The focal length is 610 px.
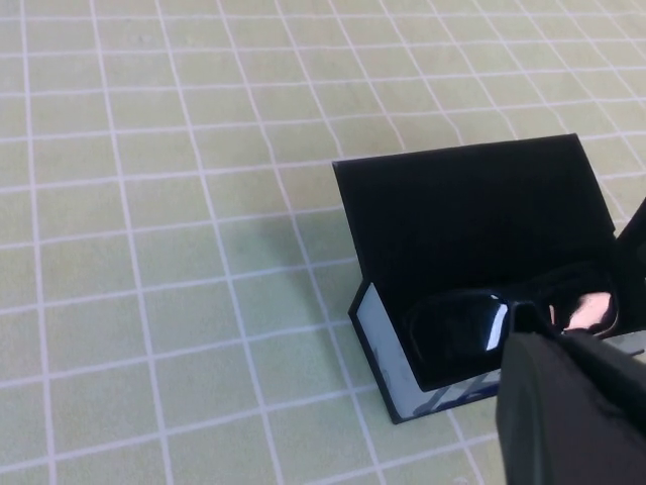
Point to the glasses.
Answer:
(459, 327)

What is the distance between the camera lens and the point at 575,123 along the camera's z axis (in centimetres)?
47.1

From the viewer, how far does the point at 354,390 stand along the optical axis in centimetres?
31.5

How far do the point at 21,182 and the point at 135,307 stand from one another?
108mm

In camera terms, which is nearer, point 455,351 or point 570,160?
point 455,351

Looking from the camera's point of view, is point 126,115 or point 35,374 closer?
point 35,374

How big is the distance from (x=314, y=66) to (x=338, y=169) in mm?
171

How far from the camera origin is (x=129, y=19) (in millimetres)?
456

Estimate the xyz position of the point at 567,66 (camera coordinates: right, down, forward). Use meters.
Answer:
(0.208, -0.155, 0.515)

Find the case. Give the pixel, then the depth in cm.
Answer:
(474, 202), 32.3 cm

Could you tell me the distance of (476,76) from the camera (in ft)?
1.600

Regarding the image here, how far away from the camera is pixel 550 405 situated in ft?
0.280

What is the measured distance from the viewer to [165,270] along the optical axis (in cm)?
33.7

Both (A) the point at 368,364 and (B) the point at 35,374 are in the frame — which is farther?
(A) the point at 368,364

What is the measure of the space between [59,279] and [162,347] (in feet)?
0.220

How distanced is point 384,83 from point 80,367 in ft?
0.980

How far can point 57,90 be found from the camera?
1.318ft

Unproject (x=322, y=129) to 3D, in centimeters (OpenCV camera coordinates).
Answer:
(0.2, -8.5, 42.4)

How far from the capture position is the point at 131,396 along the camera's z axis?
0.293m
